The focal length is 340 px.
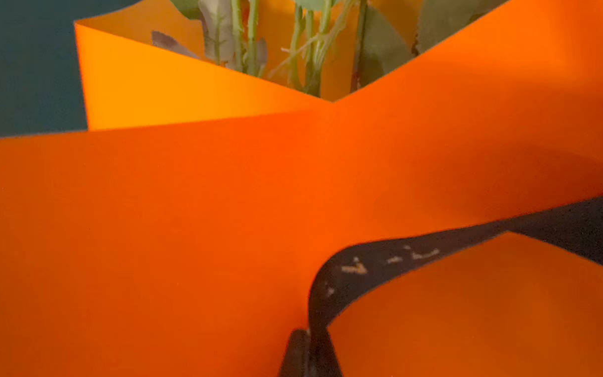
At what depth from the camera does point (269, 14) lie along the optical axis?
186 mm

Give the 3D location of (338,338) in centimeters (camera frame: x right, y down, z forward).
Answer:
(1.3, 4.9, 12.3)

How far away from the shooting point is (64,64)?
0.751 ft

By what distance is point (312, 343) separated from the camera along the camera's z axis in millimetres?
95

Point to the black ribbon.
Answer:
(591, 241)

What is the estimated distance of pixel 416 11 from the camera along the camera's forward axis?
0.165 m

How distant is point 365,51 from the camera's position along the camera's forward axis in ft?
0.561

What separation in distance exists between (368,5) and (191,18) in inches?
3.83

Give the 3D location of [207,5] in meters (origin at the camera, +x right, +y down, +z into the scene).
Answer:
(-0.051, -0.094, 0.176)

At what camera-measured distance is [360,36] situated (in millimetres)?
168

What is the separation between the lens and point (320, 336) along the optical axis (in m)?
0.098

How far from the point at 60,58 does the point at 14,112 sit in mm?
53

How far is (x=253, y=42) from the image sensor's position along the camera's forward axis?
0.178 metres
